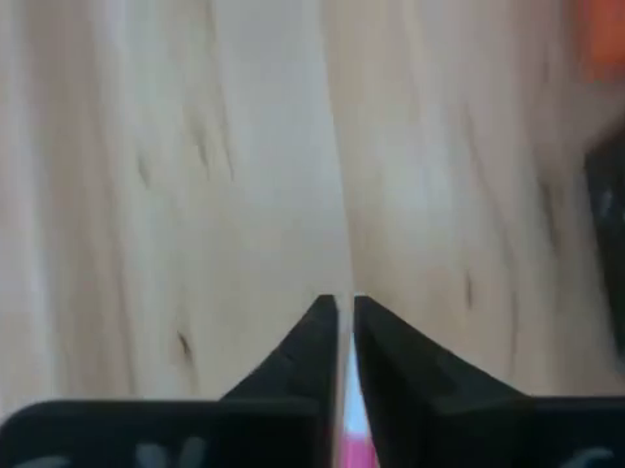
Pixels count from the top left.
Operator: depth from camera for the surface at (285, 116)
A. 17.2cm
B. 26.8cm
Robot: A
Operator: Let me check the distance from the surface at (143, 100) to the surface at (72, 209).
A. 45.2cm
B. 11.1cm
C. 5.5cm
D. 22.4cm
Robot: C
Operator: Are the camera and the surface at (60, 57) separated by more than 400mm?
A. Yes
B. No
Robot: B
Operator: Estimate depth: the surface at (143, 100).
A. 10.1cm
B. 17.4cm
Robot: B
